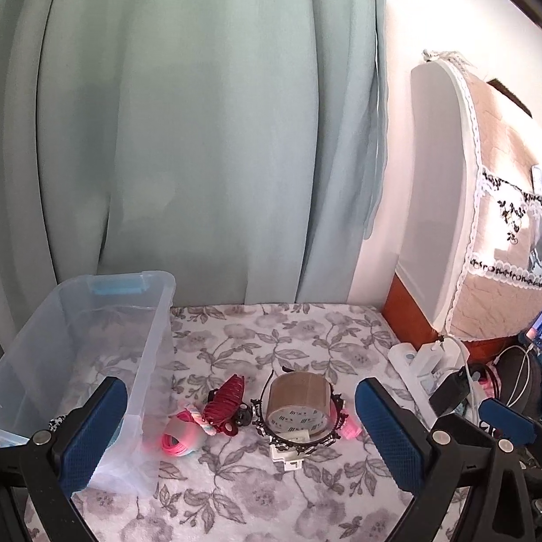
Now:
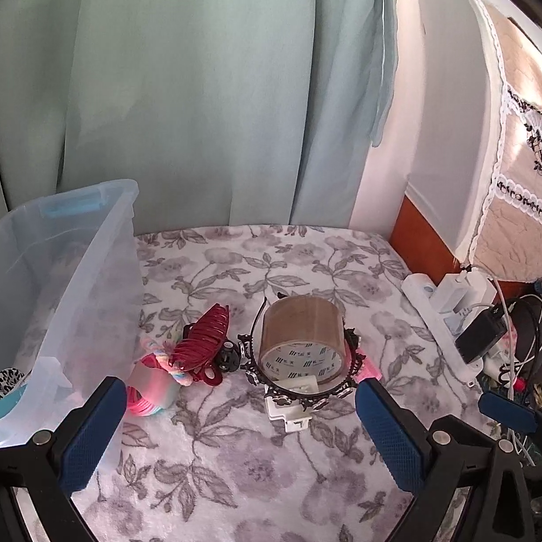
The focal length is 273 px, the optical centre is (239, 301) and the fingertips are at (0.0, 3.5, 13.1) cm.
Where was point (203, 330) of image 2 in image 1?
[225, 395]
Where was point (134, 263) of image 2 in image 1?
[169, 339]
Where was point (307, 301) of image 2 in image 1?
[303, 376]
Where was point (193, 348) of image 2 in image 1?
[218, 409]
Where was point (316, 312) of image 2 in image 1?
[309, 384]
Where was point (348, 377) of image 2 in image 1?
[332, 431]
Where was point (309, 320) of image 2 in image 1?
[304, 391]
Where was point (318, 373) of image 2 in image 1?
[311, 428]
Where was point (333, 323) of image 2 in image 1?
[322, 393]
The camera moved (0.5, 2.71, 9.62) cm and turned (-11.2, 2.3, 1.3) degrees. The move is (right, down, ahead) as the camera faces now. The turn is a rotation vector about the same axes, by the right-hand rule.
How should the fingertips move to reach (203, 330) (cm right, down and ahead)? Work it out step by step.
In image 1: (225, 395)
Lens distortion: small
Without the rotation = (225, 395) rotated by (11.2, -2.3, -1.3) degrees = (216, 339)
Disparity in x = 216 - 203 = 13 px
Pixels from centre = 216 - 239 = -23 px
Depth = (focal length * move right - pixels from centre * move ahead) / disparity = (273 * 0.5 - (-23) * 9.62) / 13 = (136.5 - (-221.26)) / 13 = 357.76 / 13 = 27.5 cm
Right of the camera = (x - centre x) * depth / focal length = (203 - 239) * 27.5 / 273 = -3.6 cm
Down from the camera = (y - centre y) * depth / focal length = (330 - 301) * 27.5 / 273 = 2.9 cm
From the fingertips = (right, down, depth) - fingertips = (-3.6, 2.9, 27.5) - (0.0, 3.5, 13.1) = (-3.6, -0.6, 14.4) cm
Between the fingers? no
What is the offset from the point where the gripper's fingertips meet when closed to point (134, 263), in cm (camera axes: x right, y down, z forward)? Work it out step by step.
In image 1: (169, 339)
Lens distortion: too large to triangulate
Depth ~ 32.5 cm
Right of the camera ~ -13.2 cm
Down from the camera ~ -4.8 cm
From the fingertips = (right, down, depth) - fingertips = (-13.2, -4.8, 32.5) - (0.0, 3.5, 13.1) = (-13.2, -8.3, 19.4) cm
Between the fingers? no
